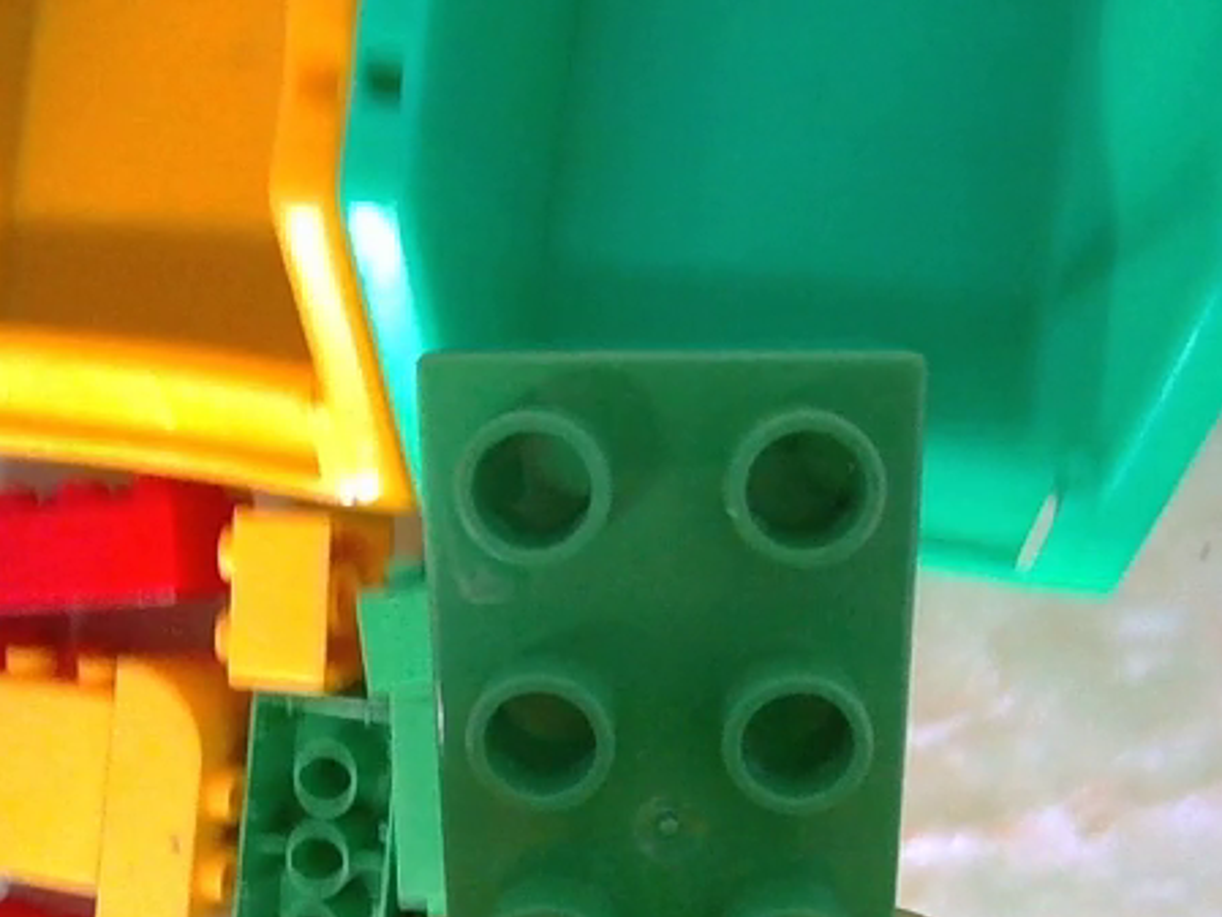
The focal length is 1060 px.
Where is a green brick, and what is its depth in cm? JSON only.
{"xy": [673, 540], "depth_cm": 6.9}
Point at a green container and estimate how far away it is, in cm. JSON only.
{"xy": [994, 140], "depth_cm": 20.2}
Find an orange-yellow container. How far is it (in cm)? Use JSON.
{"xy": [55, 123], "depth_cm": 22.9}
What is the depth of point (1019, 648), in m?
0.208
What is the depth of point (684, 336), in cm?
21.2
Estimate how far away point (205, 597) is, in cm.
20.4
